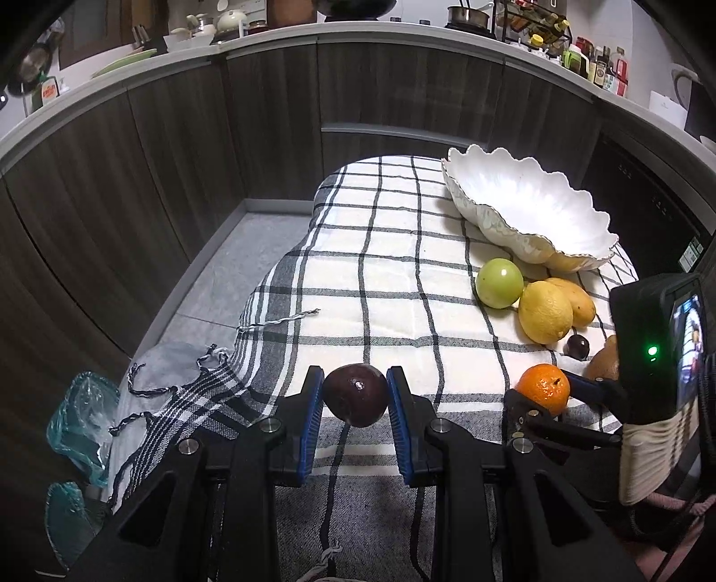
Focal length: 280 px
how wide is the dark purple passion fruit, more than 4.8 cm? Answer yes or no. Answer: No.
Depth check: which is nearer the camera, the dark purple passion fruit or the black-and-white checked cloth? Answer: dark purple passion fruit
